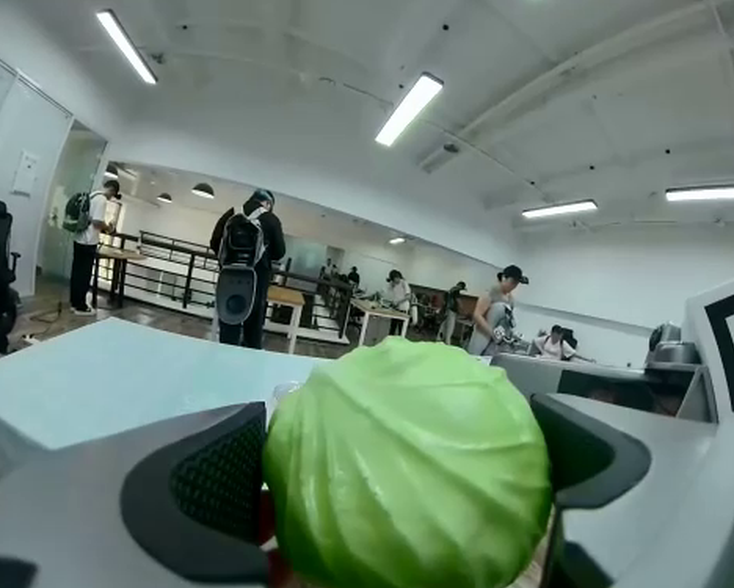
At what distance from the camera does the spot at pixel 421,124 appear?
Answer:
9.4 ft.
At what distance from the camera does the spot at pixel 245,157 appear?
Answer:
9.8 ft.
At what distance from the camera does the spot at pixel 501,328 appear?
Answer:
5.9 ft.
